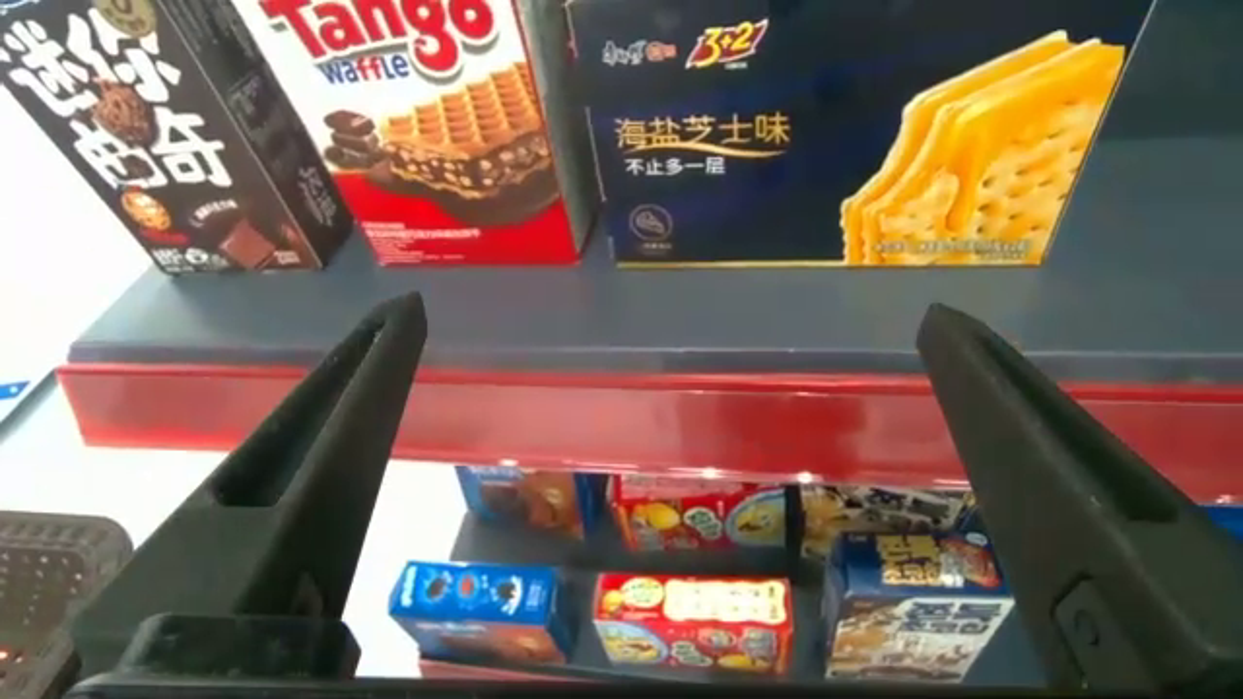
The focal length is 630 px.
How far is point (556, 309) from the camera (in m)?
0.243
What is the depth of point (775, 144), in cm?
21.0
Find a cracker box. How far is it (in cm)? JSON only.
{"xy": [674, 620], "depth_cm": 47.0}
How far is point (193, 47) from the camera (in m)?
0.225
